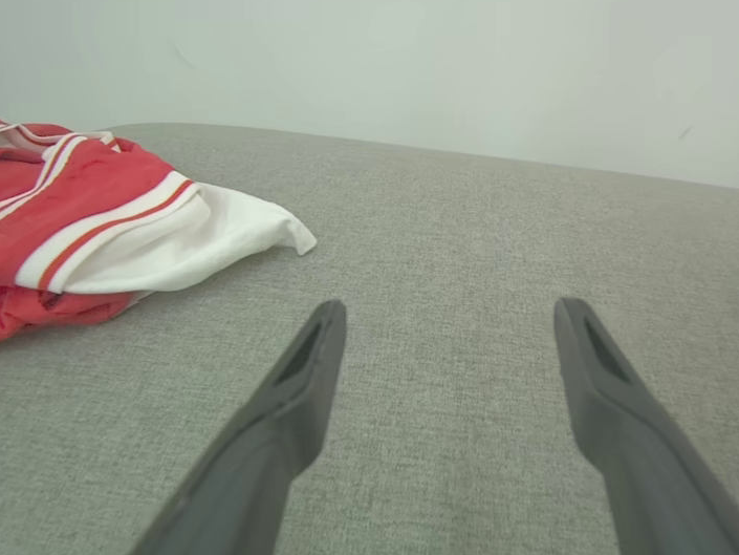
**Which is the far one, the surface at (475,260) or the surface at (365,363)?**
surface at (475,260)

**What's farther from the viewpoint: the surface at (492,509) or the surface at (501,82)?**
surface at (501,82)

**Out of the surface at (587,50) and the surface at (136,374), which one is the farther away?**
surface at (587,50)

**what depth is the surface at (440,413) at
Measure in inches. No need to be exact. Just the number.**
8

**What's the 3D distance the surface at (475,260) to the surface at (440,413) (inches)? No need to be exact. Just the number.**
4

